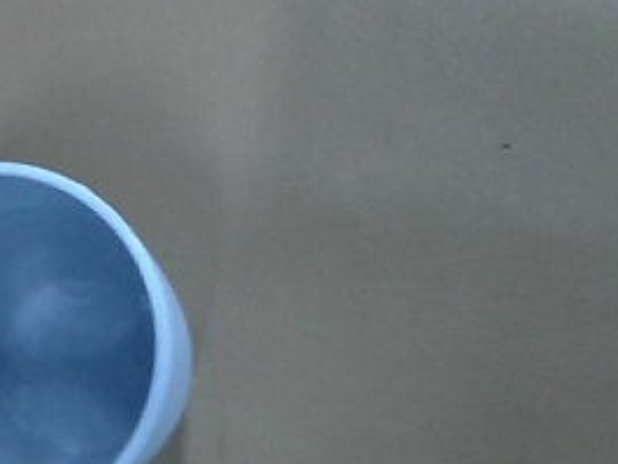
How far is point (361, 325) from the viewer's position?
1.058ft

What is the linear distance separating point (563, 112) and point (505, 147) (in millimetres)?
20

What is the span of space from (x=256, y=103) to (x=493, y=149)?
7.3 cm

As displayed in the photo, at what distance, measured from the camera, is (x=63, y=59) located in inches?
13.30

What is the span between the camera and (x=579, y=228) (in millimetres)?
325

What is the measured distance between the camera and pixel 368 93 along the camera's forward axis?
0.333 meters

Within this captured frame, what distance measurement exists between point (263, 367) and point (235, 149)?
6.7 cm

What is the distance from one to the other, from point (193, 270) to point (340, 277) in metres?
0.044

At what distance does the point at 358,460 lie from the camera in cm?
31.7

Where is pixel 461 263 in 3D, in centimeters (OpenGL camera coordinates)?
(4.4, -0.9, -32.4)

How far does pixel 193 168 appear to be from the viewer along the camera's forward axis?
13.04 inches

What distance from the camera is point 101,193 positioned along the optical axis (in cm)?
33.0

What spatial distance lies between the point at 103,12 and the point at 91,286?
94 mm

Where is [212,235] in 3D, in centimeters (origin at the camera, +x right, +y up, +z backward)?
(-2.9, -0.1, -32.8)

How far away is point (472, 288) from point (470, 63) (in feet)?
0.226

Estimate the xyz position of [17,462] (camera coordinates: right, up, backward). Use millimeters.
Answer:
(-79, -63, -290)

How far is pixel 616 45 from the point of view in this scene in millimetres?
333

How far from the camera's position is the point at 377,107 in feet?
1.091
